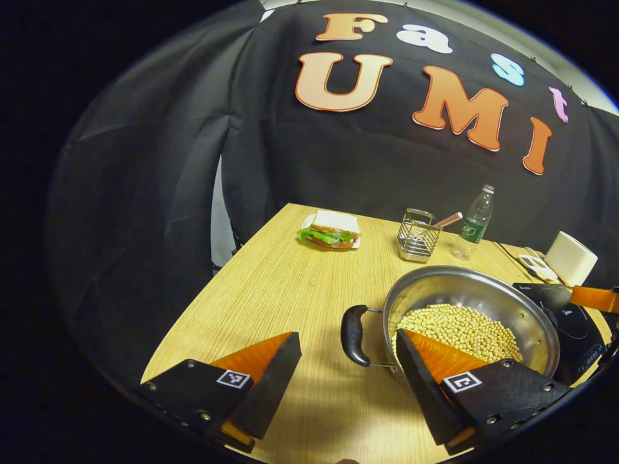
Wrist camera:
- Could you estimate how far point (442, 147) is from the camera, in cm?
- Depth: 53.3cm.
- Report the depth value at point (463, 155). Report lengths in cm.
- Roughly 51.5cm from the viewpoint.
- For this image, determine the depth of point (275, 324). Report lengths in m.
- 0.229m or so.
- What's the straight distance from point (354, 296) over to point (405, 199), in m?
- Somewhere around 0.513m.
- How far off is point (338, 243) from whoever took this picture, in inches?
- It's about 15.8in away.
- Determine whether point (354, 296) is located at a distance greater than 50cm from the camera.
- No
